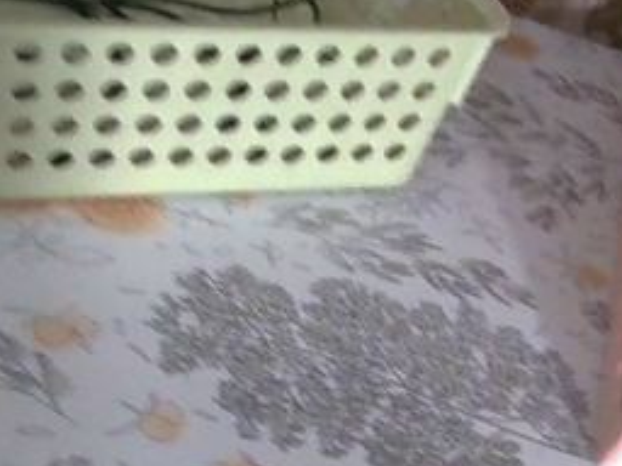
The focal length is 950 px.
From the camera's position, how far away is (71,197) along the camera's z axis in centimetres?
34.4

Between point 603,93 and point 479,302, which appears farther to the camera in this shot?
point 603,93

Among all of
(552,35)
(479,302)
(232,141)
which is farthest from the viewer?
(552,35)

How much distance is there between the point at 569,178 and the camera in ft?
1.47

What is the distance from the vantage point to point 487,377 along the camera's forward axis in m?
0.34

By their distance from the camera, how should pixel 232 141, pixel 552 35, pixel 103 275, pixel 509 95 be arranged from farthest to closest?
pixel 552 35 > pixel 509 95 > pixel 232 141 > pixel 103 275

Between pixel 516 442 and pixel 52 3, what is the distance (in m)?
0.28

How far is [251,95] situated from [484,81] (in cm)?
19.4

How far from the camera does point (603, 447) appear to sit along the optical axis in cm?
32.4

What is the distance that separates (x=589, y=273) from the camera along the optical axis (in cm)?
40.1

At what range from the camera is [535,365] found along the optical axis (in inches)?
13.92

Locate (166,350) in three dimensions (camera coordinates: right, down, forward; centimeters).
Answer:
(-4.8, 3.9, 31.1)

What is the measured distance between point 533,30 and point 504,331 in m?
0.24

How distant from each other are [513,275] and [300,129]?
0.10m

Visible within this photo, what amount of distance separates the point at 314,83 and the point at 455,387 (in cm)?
11.8

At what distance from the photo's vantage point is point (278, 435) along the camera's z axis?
299 mm

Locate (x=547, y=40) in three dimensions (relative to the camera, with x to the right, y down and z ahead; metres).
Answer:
(0.129, -0.107, 0.541)

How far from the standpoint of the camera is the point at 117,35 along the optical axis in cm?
29.1

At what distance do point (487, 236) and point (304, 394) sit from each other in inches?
4.91

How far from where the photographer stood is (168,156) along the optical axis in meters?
0.35

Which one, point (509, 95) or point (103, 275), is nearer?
point (103, 275)

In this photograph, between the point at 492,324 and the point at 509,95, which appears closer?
the point at 492,324

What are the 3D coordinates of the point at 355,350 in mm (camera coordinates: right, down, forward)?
(15, 41, 335)
